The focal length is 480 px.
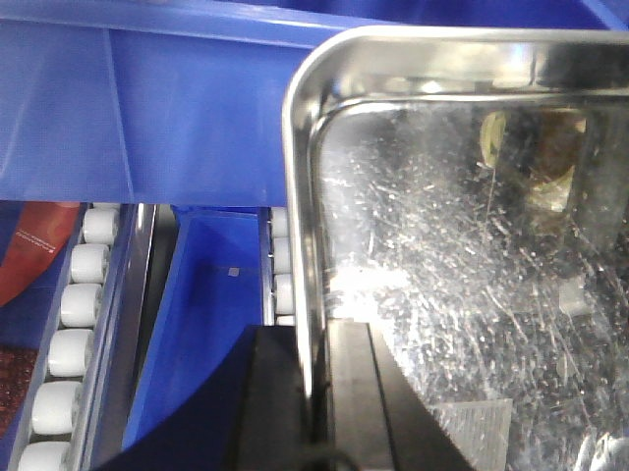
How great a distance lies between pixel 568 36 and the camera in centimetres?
16.7

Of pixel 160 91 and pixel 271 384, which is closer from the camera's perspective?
pixel 271 384

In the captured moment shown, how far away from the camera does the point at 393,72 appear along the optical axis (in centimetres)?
16.1

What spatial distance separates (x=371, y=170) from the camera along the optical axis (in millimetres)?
156

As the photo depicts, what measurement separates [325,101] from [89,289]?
0.825 feet

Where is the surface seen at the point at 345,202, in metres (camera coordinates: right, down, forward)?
(0.013, -0.003, 0.152)

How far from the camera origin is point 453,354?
14.6 centimetres

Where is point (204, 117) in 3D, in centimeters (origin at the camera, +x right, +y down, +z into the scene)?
(-6.4, -6.3, 31.7)

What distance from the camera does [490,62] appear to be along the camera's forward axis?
16.7 centimetres

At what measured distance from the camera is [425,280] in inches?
5.93

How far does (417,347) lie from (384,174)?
0.178ft

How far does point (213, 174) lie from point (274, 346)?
0.891ft

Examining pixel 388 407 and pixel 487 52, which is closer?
pixel 388 407

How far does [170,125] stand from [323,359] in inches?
9.83

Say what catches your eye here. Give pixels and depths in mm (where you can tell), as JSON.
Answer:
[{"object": "red packet", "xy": [34, 246]}, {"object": "tray", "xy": [472, 295], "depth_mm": 152}, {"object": "blue bins", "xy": [148, 109], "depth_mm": 305}]

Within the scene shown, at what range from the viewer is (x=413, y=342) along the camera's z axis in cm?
14.5

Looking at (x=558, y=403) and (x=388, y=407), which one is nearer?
(x=388, y=407)

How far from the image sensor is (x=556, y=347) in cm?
15.5
